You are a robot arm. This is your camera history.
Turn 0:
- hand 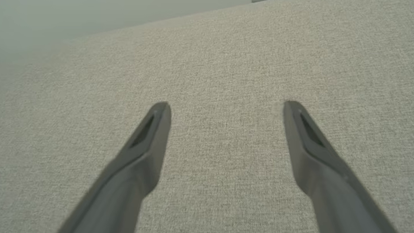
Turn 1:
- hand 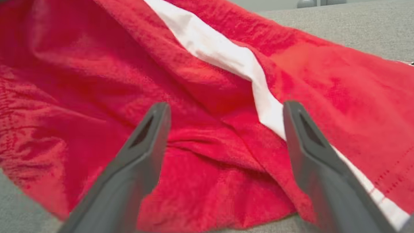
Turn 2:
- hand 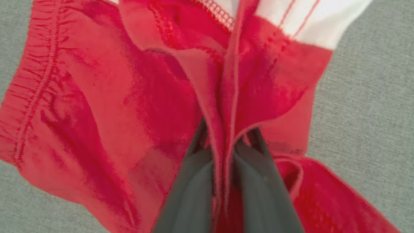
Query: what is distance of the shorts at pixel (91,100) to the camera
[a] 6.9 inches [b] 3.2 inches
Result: a
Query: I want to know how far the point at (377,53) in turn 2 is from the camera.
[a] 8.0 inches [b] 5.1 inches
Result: a
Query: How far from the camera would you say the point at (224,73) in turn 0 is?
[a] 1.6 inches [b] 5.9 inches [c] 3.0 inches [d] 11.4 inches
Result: d
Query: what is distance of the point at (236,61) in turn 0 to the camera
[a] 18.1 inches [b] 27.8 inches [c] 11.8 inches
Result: c
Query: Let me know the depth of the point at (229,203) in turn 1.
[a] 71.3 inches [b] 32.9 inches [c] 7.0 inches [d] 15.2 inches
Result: c
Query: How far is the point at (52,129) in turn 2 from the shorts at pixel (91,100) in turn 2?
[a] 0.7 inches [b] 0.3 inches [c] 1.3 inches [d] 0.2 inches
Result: c
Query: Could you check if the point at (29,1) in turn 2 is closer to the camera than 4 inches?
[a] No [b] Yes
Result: a
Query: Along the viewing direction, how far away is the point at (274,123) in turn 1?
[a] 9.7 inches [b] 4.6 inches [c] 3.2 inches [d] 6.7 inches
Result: d
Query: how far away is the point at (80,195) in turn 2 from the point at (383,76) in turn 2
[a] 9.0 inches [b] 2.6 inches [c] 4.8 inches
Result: a
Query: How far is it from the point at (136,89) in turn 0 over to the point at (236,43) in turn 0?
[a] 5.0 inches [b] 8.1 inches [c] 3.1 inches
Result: a
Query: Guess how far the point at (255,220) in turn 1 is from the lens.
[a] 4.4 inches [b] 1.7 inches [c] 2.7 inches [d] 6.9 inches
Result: d
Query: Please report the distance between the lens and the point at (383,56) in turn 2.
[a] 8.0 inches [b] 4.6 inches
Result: a
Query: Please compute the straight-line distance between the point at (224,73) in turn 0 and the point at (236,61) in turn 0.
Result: 0.8 inches.
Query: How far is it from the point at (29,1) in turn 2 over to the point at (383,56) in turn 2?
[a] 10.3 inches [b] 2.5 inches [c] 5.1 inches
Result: a
